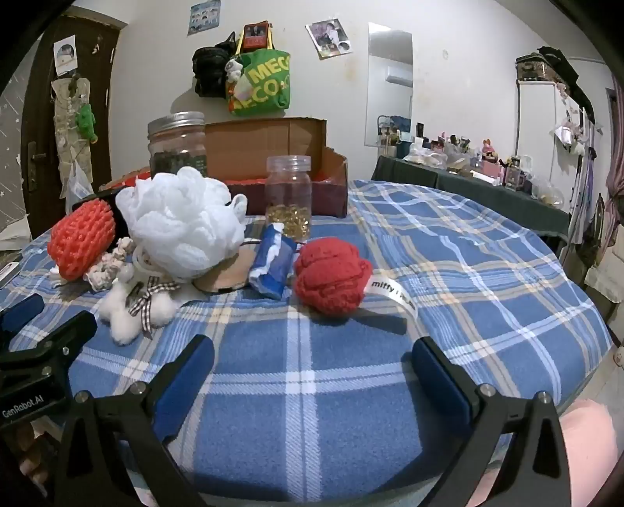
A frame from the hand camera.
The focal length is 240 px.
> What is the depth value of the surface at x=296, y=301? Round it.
15cm
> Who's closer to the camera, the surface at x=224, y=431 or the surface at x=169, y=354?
the surface at x=224, y=431
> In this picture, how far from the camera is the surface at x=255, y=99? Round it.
96cm
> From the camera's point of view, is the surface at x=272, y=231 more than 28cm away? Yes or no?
no
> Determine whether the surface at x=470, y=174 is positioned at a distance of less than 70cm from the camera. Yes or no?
no
